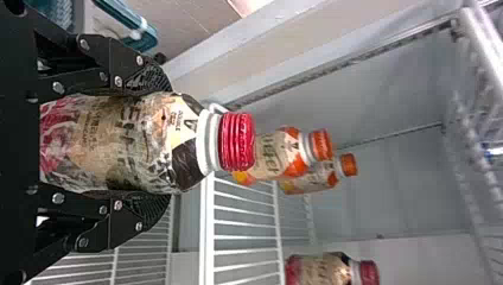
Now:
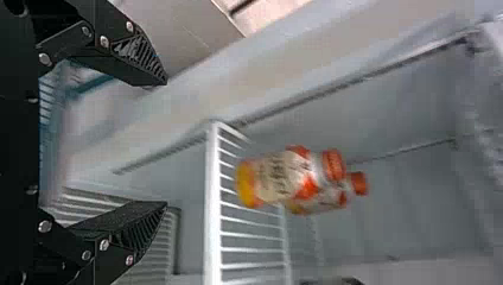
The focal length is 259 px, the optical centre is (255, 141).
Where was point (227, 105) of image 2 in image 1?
[222, 86]
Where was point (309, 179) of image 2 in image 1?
[297, 158]
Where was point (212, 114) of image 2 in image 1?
[209, 96]
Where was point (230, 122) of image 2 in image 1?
[226, 104]
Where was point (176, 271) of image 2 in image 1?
[176, 248]
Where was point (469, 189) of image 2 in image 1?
[455, 171]
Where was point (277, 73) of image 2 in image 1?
[269, 55]
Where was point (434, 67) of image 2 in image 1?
[421, 51]
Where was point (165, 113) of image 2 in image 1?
hidden
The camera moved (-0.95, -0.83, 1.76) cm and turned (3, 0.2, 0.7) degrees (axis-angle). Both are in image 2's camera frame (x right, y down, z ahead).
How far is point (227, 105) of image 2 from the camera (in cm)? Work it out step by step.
In image 1: (222, 86)
Lens distortion: small
With the camera's turn undone = (222, 86) rotated by (-3, -0.2, -0.7) degrees = (221, 100)
Shift in x = 221 - 227 = -6 px, too small to triangulate
Depth by eye ~ 32.5 cm
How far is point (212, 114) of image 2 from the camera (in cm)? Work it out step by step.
In image 1: (209, 96)
Lens distortion: small
With the camera's turn undone = (209, 96) rotated by (-3, -0.2, -0.7) degrees = (208, 110)
Shift in x = 208 - 212 = -4 px, too small to triangulate
Depth by eye ~ 34.1 cm
